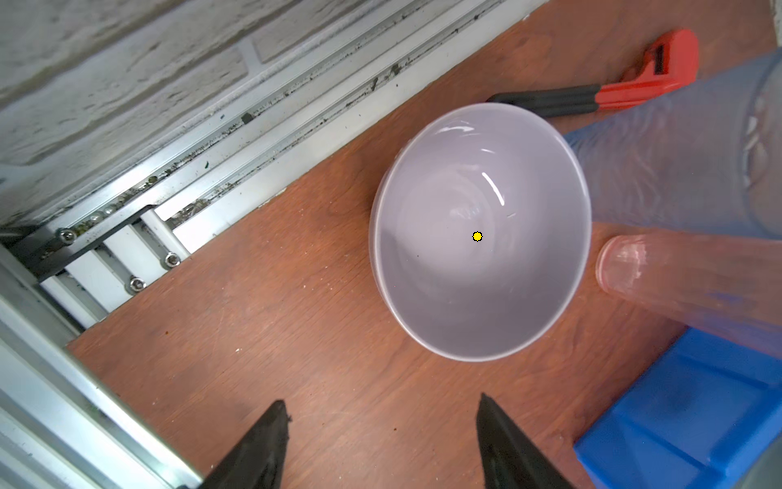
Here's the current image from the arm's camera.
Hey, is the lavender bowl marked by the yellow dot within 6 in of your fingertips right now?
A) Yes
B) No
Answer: B
